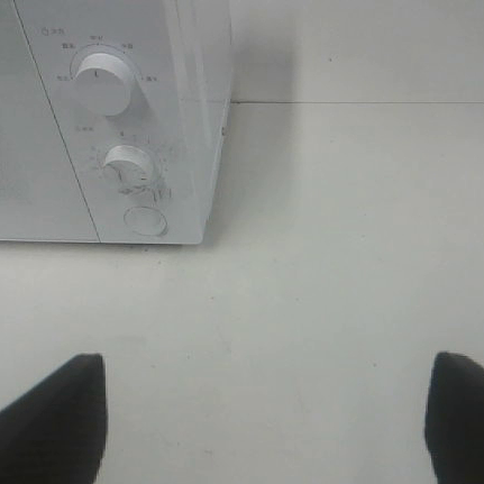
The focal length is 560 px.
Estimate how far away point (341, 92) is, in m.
0.68
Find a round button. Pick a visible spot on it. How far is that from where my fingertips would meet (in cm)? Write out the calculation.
Where the fingertips would meet: at (268, 393), depth ≈ 12.0 cm
Round button: at (146, 221), depth ≈ 47.9 cm
Forward = object depth - fingertip depth = 47.9 - 12.0 = 35.9 cm
Right of the fingertips ≈ -10.3 cm
Down from the fingertips ≈ -5.4 cm
Distance = sqrt(forward^2 + right^2 + down^2) = sqrt(35.9^2 + (-10.3)^2 + (-5.4)^2) = 37.7 cm
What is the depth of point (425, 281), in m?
0.49
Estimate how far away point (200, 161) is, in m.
0.47
